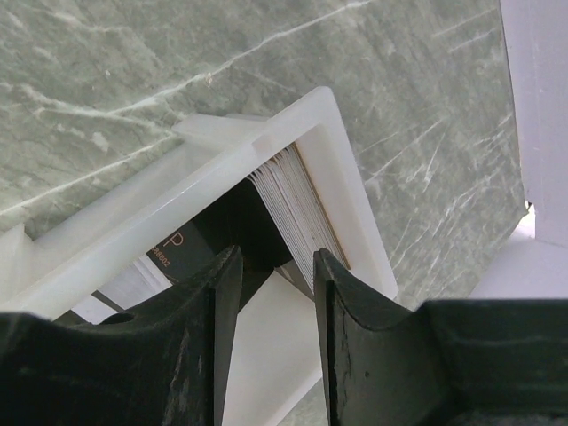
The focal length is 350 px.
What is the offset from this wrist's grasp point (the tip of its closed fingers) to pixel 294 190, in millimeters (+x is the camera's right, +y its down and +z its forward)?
(5, -26, 8)

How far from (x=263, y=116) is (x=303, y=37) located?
0.171ft

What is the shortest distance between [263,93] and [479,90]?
23.4 cm

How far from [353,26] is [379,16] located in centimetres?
2.5

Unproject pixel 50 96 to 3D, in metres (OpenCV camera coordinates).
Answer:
(-0.100, -0.047, 0.143)

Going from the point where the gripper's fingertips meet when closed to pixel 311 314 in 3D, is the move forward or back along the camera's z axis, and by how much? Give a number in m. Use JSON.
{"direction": "forward", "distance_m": 0.040}

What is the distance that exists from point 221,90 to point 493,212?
363 millimetres

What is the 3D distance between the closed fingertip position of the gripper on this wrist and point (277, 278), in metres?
0.072

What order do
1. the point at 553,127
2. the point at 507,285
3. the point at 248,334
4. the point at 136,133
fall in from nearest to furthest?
1. the point at 136,133
2. the point at 248,334
3. the point at 553,127
4. the point at 507,285

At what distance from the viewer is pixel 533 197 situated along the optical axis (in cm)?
46.5

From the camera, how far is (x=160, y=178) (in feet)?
0.510

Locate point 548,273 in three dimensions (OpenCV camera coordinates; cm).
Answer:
(34.8, 8.6, 46.6)

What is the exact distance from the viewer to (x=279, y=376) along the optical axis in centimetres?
16.7

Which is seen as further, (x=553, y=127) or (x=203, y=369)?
(x=553, y=127)

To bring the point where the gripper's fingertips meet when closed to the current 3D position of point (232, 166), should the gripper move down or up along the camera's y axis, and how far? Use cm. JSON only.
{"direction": "up", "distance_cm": 3.1}

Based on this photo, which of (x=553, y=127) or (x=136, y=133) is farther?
(x=553, y=127)

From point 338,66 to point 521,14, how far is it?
220mm

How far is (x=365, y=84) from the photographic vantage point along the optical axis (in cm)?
24.0

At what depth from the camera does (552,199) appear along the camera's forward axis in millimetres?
447

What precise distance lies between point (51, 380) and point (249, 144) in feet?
0.286

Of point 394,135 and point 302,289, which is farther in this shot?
point 394,135

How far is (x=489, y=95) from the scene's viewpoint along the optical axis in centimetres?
33.6

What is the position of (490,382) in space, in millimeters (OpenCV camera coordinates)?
(17, 15, 29)

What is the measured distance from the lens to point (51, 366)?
3.8 centimetres

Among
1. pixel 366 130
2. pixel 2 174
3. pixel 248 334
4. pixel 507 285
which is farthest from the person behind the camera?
pixel 507 285

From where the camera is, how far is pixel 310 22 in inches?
7.99

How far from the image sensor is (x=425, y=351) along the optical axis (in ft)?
0.121
